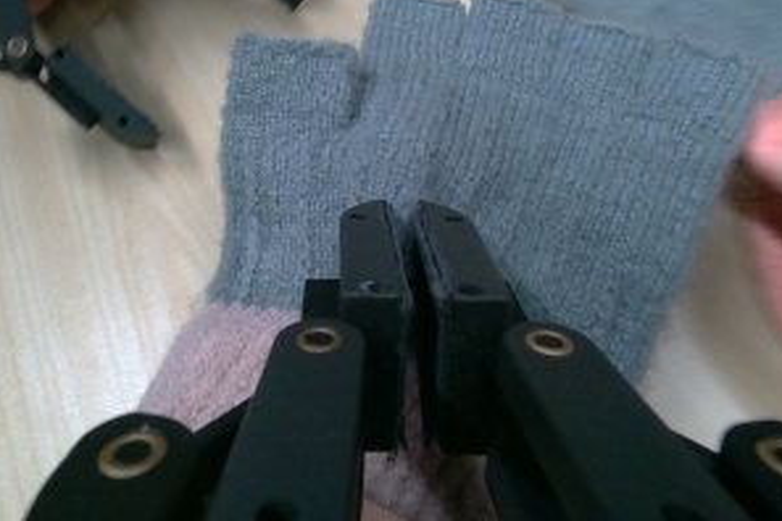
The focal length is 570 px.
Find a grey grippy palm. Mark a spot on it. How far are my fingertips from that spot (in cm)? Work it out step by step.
Where the fingertips would meet: at (389, 238), depth ≈ 11.2 cm
Grey grippy palm: at (556, 167), depth ≈ 12.2 cm
Forward = object depth - fingertip depth = 12.2 - 11.2 = 1.0 cm
Right of the fingertips ≈ 3.7 cm
Down from the fingertips ≈ -1.5 cm
Total distance = √(forward² + right² + down²) = √(1.0² + 3.7² + (-1.5)²) = 4.1 cm
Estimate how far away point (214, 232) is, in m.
0.180
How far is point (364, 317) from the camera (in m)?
0.075
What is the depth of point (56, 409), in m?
0.160
